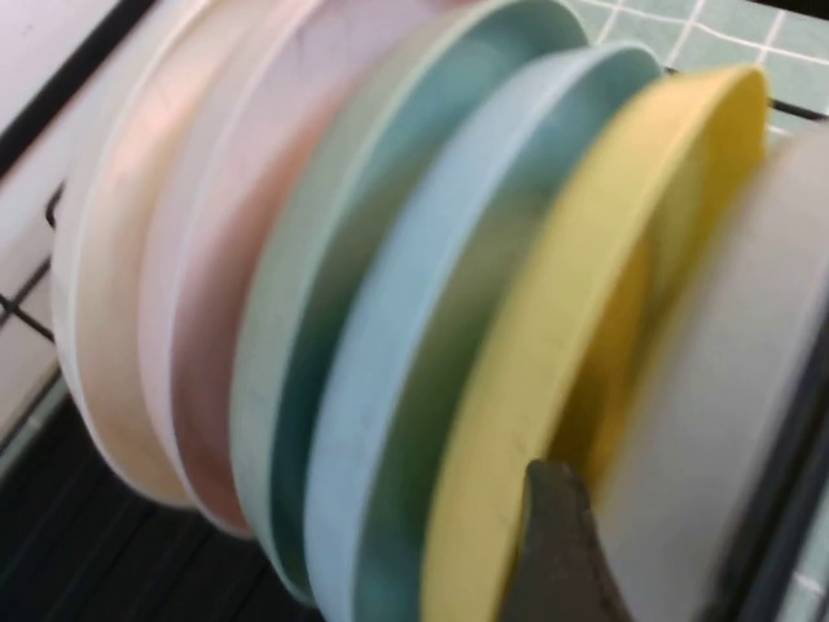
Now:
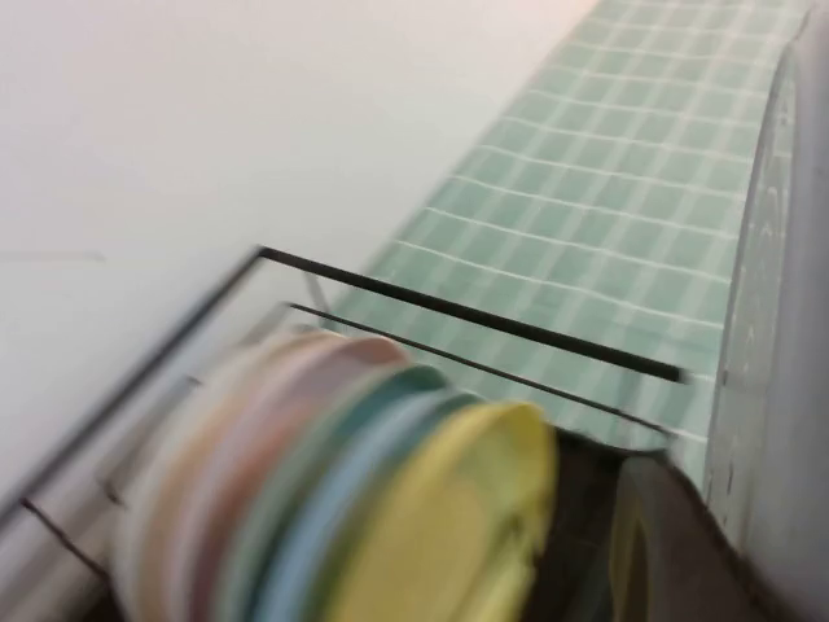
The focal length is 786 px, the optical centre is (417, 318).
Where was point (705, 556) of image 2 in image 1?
on the gripper
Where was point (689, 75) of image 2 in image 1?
out of view
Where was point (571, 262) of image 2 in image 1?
out of view
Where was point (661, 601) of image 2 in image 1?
on the gripper
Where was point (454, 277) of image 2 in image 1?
out of view
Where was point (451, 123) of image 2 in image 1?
out of view
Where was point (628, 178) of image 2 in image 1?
out of view
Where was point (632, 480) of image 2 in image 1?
on the gripper
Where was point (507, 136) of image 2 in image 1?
out of view
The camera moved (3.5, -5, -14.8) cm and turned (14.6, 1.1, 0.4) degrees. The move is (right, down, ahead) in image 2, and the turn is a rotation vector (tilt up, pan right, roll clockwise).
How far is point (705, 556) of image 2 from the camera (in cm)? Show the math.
In image 1: it moves with the camera, so can't triangulate
Estimated depth ≈ 8.5 cm
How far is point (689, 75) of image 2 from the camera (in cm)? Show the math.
In image 1: out of view, so can't triangulate
Estimated depth ≈ 85.4 cm
